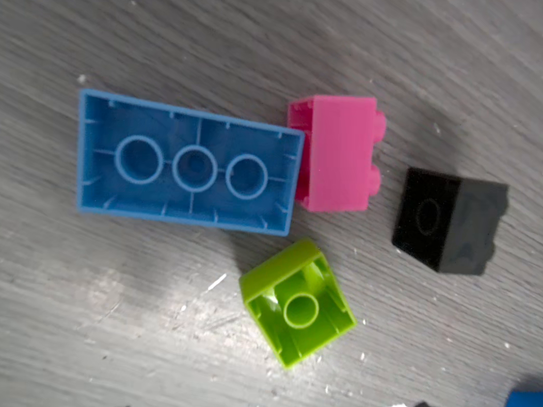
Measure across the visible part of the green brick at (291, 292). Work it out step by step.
Physical span ≈ 3.6 cm
Endpoints: (270, 259), (324, 345)
Apparent span = √((324 − 270)² + (345 − 259)²) = 102 px
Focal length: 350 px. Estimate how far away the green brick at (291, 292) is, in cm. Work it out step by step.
Depth = focal length × physical span / apparent span = 350 × 3.6 / 102 = 12.4 cm
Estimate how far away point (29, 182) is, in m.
0.115
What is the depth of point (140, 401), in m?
0.145
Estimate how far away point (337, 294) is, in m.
0.125
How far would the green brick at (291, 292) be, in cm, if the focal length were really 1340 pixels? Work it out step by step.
Depth = focal length × physical span / apparent span = 1340 × 3.6 / 102 = 47.3 cm
